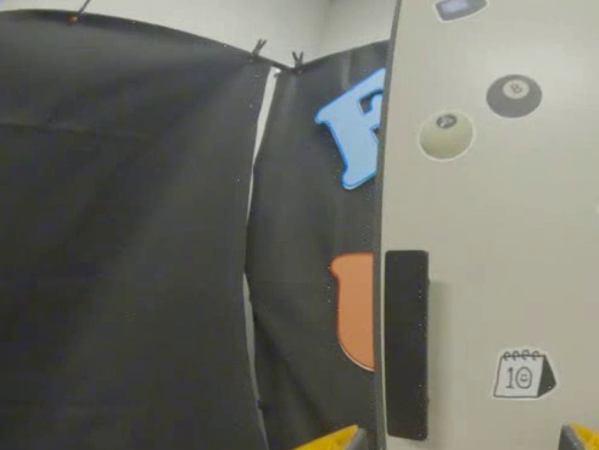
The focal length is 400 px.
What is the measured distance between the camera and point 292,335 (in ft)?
3.520

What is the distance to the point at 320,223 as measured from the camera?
109.5 cm

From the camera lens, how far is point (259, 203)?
1.174 metres

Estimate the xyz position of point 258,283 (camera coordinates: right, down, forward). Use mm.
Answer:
(-122, 184, 1144)

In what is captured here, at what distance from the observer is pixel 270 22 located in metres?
1.894

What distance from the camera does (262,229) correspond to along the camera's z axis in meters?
1.158

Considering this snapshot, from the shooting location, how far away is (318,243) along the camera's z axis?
108.3 cm

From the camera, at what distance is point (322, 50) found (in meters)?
2.085

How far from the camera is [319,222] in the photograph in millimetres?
1097
